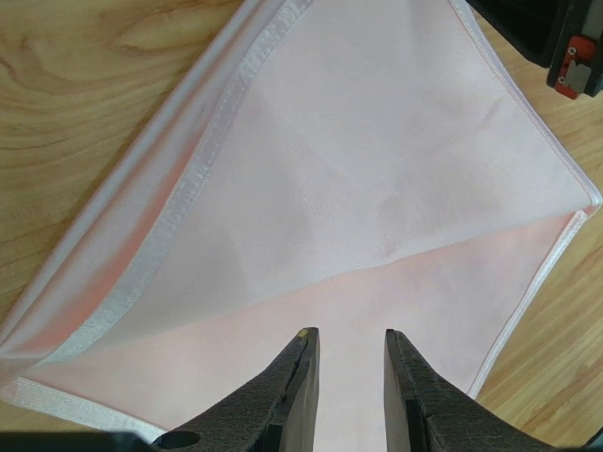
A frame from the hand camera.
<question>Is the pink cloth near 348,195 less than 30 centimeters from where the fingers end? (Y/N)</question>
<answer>Y</answer>
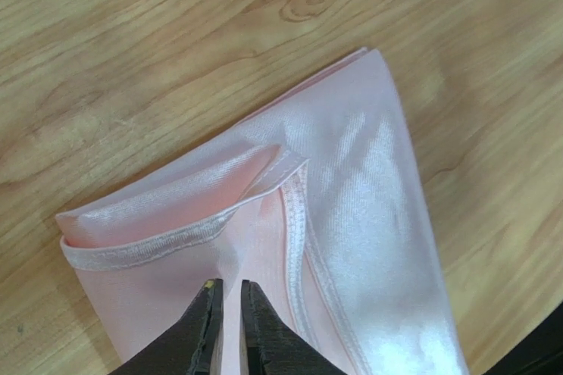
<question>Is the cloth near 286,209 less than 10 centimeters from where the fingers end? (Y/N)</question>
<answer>Y</answer>
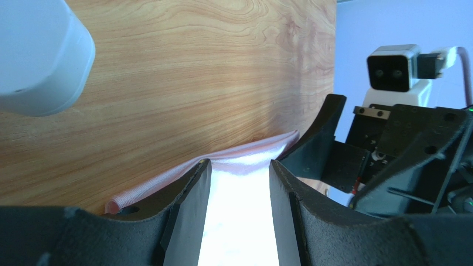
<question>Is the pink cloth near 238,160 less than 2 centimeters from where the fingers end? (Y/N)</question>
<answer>N</answer>
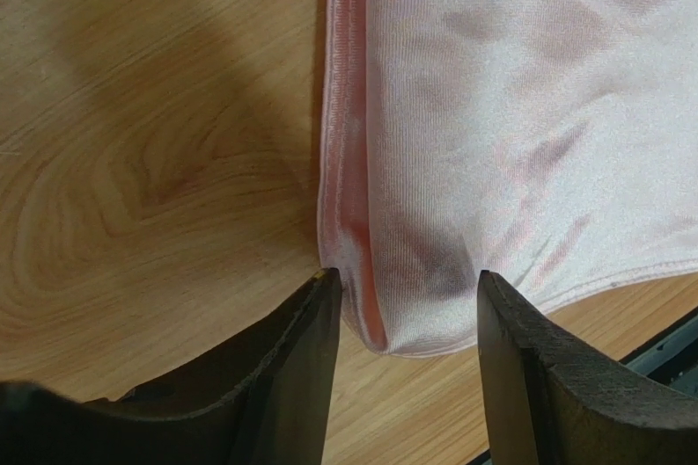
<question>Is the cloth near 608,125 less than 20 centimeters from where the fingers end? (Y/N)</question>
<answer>Y</answer>
